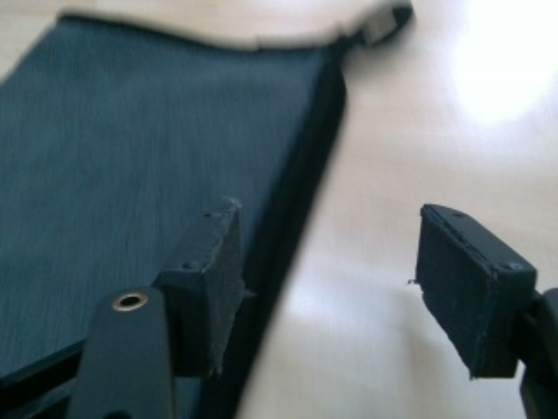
Question: How far would I have to move to get from the dark hem @ (306, 184) to point (529, 128) in a straight line? Measure in mm.
Answer: 97 millimetres

Question: Estimate depth: the dark hem @ (306, 184). Measure in mm.
Answer: 161 millimetres

Question: Determine the distance from point (424, 54) to point (370, 381). Measure in mm.
Answer: 158 millimetres

Question: I'm trying to figure out if point (529, 128) or point (370, 381) is closer to the camera. Which?
Answer: point (370, 381)

Question: Can you tell me whether point (424, 54) or point (459, 332) is closer to the camera?
Answer: point (459, 332)

Question: Which sits further from the lens, point (553, 264) or point (224, 164)?
Answer: point (224, 164)

